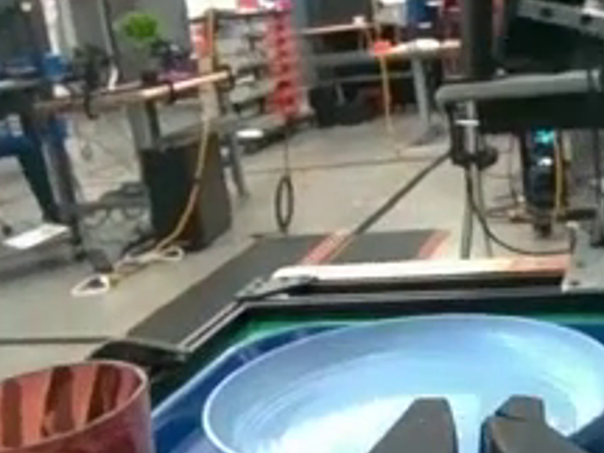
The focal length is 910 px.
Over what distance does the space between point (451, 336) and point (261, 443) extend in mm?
164

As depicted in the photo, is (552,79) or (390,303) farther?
(552,79)

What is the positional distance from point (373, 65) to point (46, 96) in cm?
217.9

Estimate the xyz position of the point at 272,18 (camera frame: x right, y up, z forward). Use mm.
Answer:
(-162, 1259, 5630)

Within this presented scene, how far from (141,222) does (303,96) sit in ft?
4.860

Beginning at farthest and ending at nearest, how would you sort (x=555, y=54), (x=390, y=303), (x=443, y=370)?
(x=390, y=303) > (x=443, y=370) > (x=555, y=54)

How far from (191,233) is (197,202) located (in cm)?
15.9

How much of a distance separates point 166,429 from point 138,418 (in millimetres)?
212

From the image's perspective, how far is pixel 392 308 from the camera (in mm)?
784

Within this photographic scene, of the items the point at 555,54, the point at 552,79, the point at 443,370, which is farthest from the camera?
the point at 552,79

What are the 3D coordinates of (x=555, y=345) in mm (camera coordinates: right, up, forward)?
(168, -79, 583)

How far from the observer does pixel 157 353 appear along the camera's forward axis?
0.706 metres

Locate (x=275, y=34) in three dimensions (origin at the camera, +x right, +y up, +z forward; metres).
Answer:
(-0.146, 1.163, 5.651)

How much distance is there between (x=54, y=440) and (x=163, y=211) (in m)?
4.410

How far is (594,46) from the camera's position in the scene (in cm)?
45.8

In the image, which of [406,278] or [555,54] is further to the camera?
[406,278]

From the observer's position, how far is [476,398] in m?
0.579

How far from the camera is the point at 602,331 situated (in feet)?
2.072

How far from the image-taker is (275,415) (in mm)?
579

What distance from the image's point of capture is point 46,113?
4575mm

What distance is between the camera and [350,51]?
581.1 cm

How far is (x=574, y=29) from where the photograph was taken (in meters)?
0.459
